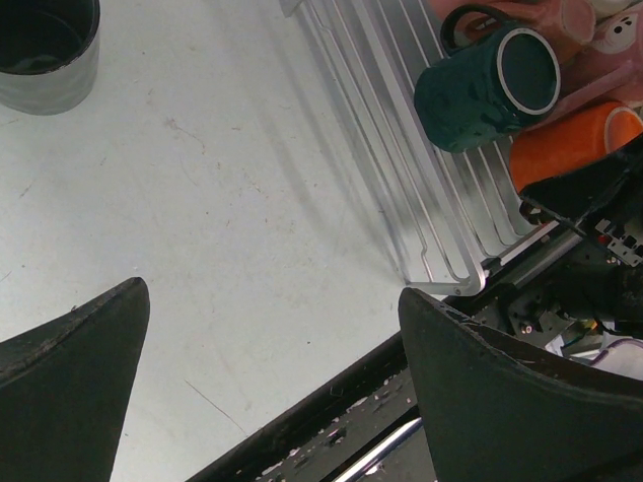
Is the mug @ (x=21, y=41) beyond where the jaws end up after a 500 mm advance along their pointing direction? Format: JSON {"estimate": false}
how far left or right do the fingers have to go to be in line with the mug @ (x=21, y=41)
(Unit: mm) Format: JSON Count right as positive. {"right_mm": -186}
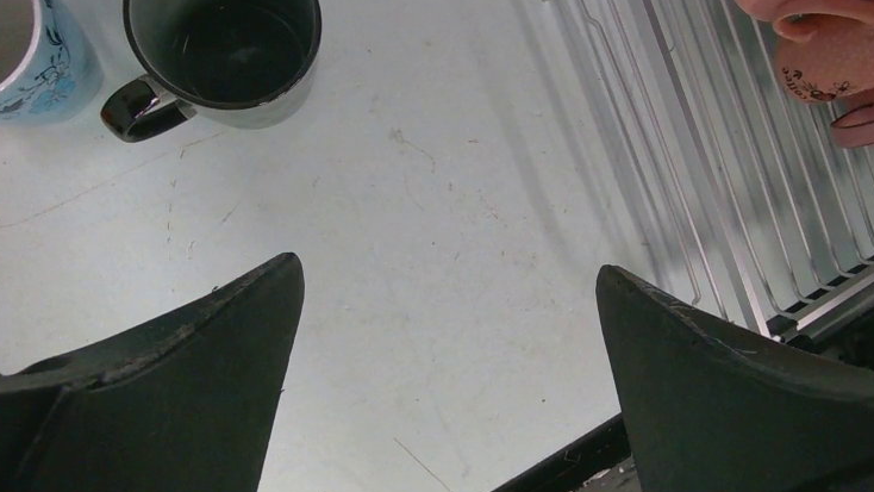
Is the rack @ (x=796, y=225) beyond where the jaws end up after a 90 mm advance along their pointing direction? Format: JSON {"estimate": true}
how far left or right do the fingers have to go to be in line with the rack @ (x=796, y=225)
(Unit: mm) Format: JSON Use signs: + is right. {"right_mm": 309}
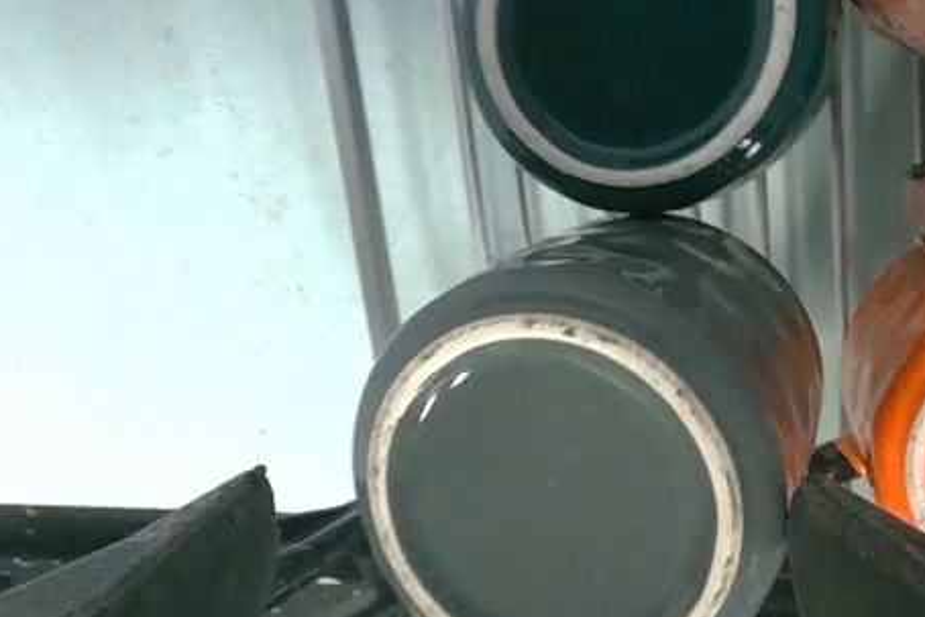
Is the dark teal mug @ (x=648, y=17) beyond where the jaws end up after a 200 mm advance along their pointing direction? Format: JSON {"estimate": false}
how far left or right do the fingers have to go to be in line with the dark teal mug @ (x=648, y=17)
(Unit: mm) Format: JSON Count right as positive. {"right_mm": 25}
